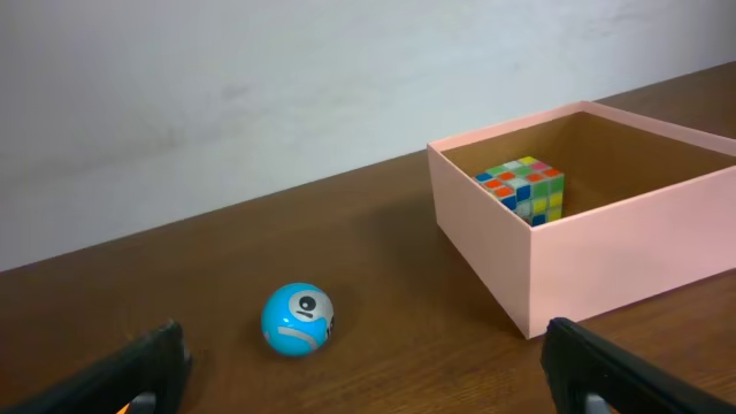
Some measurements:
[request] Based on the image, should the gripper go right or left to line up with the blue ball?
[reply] left
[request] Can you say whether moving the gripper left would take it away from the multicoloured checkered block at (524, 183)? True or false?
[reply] true
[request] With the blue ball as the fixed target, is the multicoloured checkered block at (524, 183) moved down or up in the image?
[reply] down
